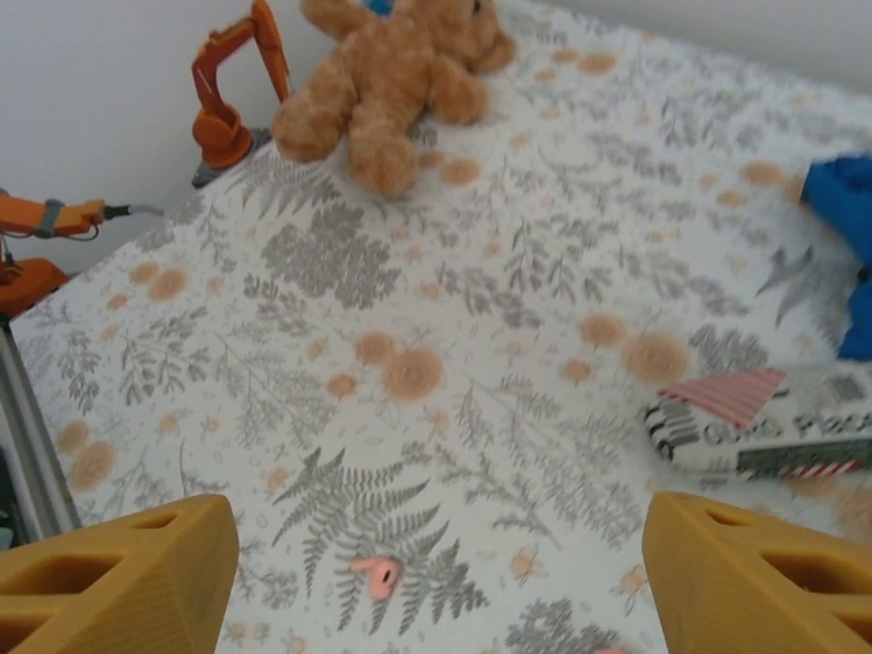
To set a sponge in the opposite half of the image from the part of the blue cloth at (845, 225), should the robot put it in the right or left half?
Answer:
Left.
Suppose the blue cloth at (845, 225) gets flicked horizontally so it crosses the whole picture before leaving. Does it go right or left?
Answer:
Left.
